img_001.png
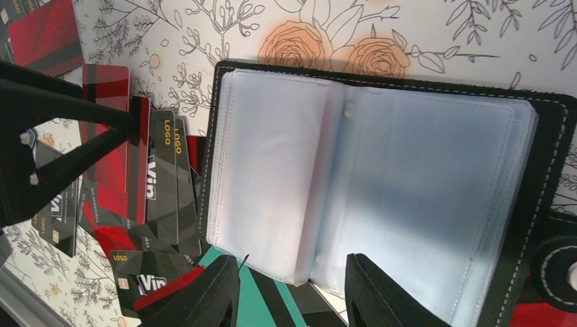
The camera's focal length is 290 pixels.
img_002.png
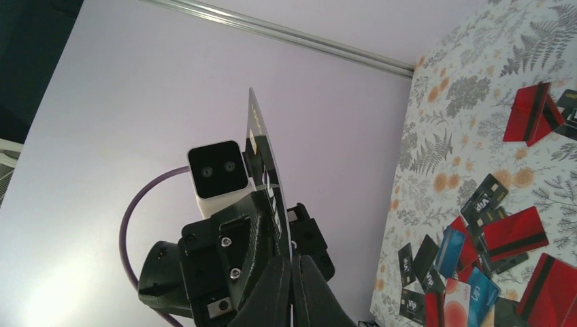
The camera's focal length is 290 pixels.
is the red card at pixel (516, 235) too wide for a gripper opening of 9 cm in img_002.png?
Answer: no
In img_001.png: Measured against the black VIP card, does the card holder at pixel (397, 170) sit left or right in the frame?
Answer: right
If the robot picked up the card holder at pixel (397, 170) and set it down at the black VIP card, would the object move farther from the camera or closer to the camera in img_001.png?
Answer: farther
